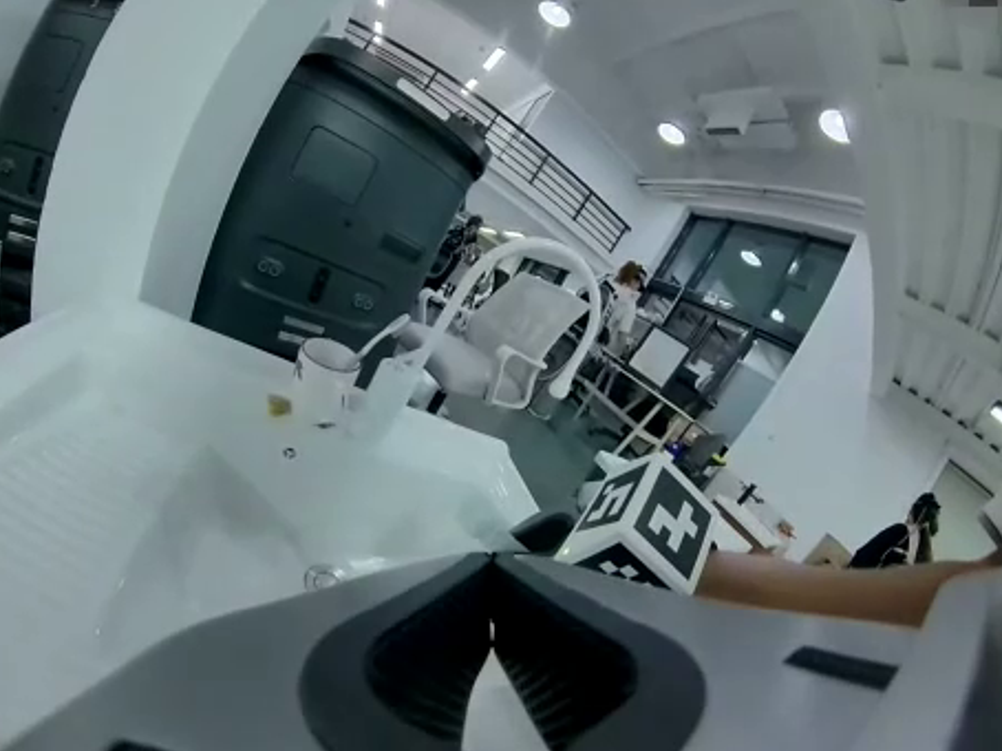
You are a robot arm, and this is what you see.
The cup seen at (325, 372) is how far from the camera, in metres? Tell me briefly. The estimated depth of the cup seen at (325, 372) from the camera is 0.356 metres.
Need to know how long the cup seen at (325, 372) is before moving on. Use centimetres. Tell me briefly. The overall length of the cup seen at (325, 372) works out to 10.7 centimetres.
